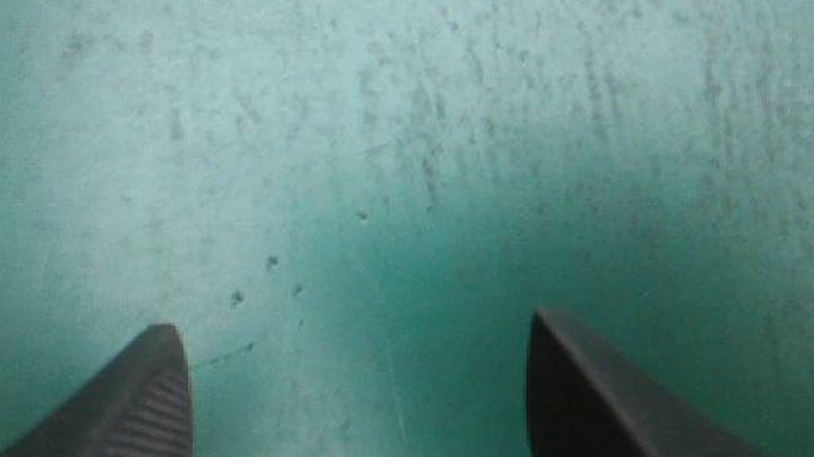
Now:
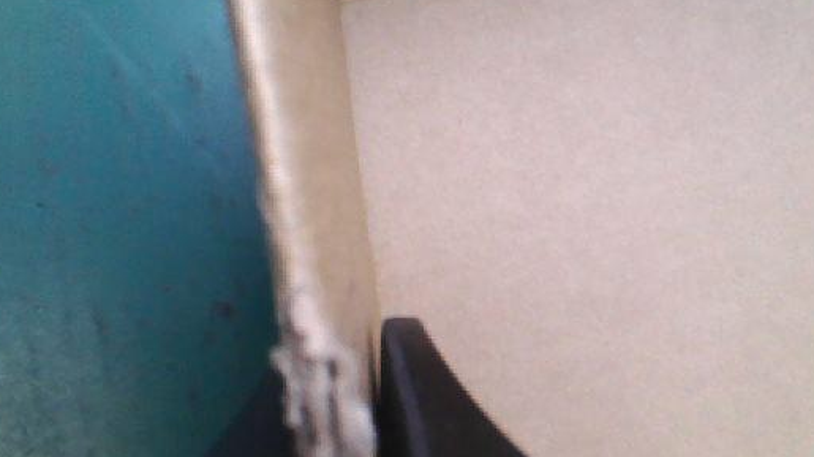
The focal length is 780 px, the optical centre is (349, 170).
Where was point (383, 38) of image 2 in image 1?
out of view
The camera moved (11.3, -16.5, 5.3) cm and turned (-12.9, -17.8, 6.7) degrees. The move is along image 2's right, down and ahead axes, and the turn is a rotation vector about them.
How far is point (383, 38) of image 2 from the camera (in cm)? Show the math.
Match in image 1: out of view, so can't triangulate
Estimated depth: about 16.2 cm
